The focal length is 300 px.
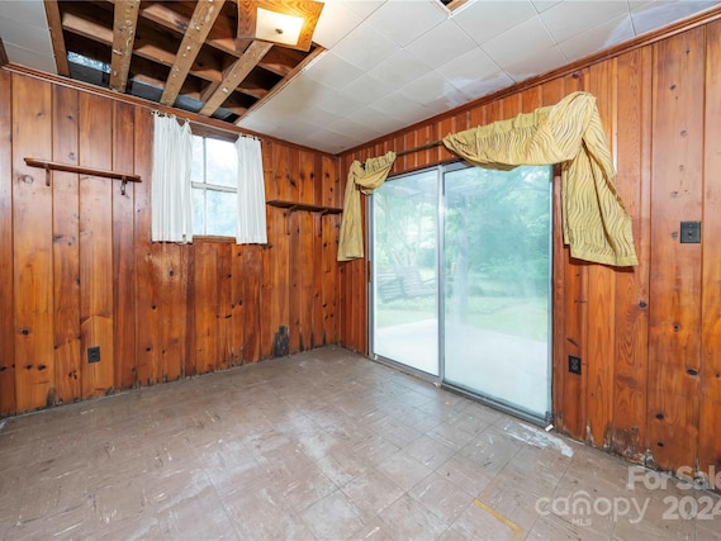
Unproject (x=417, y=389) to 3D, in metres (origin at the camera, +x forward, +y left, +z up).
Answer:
(2.79, -0.51, -1.09)

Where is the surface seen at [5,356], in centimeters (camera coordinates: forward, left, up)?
(211, 253, -62)

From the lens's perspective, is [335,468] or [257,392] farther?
[257,392]

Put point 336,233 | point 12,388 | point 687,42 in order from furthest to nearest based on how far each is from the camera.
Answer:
point 336,233 > point 12,388 > point 687,42

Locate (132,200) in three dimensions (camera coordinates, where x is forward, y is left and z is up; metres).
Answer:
(2.59, 1.98, 0.60)

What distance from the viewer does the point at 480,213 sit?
2.56 meters

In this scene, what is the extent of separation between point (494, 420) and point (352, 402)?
42.8 inches

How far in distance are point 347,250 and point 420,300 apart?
1.11m

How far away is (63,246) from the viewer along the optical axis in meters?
2.30

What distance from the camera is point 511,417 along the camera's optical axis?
232cm

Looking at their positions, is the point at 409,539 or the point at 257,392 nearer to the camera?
the point at 409,539

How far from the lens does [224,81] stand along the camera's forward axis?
90.9 inches

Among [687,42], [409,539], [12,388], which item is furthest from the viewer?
[12,388]

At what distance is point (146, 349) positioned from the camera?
268 cm

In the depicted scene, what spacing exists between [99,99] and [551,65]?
3428mm

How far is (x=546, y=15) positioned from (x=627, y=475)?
8.44ft

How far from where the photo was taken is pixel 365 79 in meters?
2.28

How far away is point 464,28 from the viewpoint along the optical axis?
1.77 m

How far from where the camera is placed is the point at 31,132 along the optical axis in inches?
85.8

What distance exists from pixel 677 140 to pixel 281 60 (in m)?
2.47

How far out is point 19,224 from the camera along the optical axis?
7.06 ft

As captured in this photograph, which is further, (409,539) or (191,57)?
(191,57)

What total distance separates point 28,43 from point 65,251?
4.50 feet
